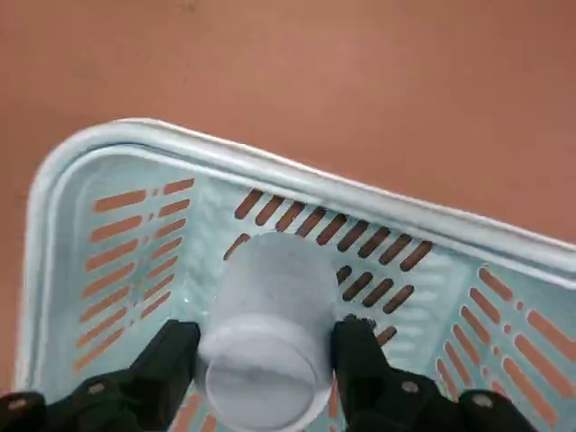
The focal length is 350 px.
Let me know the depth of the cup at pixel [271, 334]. 115 mm
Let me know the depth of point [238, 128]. 283 mm
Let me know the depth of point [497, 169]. 265 mm
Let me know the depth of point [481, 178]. 268 mm
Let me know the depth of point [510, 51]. 246 mm
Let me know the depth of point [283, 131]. 279 mm
